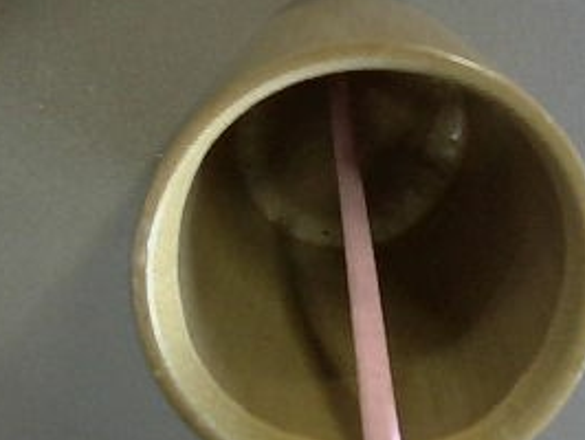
farther-by pixel (5, 14) vs pixel (392, 53) ... 12.6cm
closer to viewer pixel (361, 245) vs pixel (572, 40) ... Pixel (361, 245)
pixel (403, 183) / pixel (5, 14) distance ... 12.5cm
pixel (190, 64) camera distance ... 29.5cm
farther one between pixel (403, 183) and pixel (379, 40) ... Pixel (403, 183)
